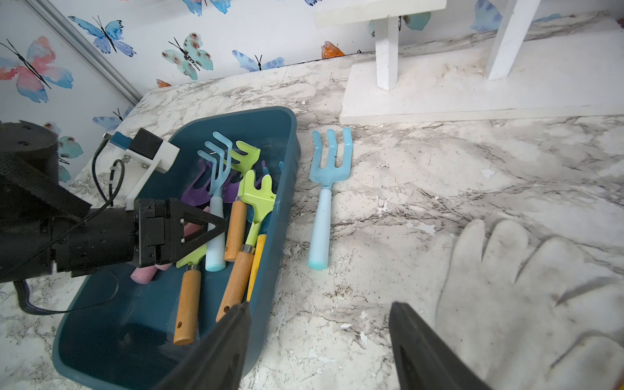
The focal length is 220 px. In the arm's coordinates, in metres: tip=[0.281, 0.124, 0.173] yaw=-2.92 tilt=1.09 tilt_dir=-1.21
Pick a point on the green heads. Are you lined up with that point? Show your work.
Green heads: pixel (251, 159)
Where the gripper would land, going straight down: (354, 341)
Offset right in the image ≈ -0.139 m
Offset up in the image ≈ 0.231 m
Image right, in the arm's axes = (cos(yaw), sin(yaw)) = (cos(-2.92), sin(-2.92)) = (-0.976, -0.220)
Image up, in the arm's axes = (-sin(yaw), cos(yaw)) = (0.220, -0.976)
Move = offset right × image right + offset up × image up = -0.139 × (-0.976, -0.220) + 0.231 × (0.220, -0.976) = (0.186, -0.195) m
Target = tip + move = (0.281, 0.124) + (0.186, -0.195) = (0.467, -0.071) m
Distance to move = √(0.186² + (-0.195)²) = 0.269 m
Lined up (within 0.02 m)? 0.269 ≥ 0.02, so no
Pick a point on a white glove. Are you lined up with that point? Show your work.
White glove: pixel (523, 296)
Where the gripper would land, going straight down: (354, 341)
Offset right in the image ≈ 0.160 m
Offset up in the image ≈ 0.032 m
Image right, in the arm's axes = (cos(yaw), sin(yaw)) = (cos(-2.92), sin(-2.92)) = (-0.976, -0.220)
Image up, in the arm's axes = (-sin(yaw), cos(yaw)) = (0.220, -0.976)
Move = offset right × image right + offset up × image up = 0.160 × (-0.976, -0.220) + 0.032 × (0.220, -0.976) = (-0.149, -0.066) m
Target = tip + move = (0.281, 0.124) + (-0.149, -0.066) = (0.132, 0.058) m
Distance to move = √((-0.149)² + (-0.066)²) = 0.163 m
Lined up (within 0.02 m)? 0.163 ≥ 0.02, so no
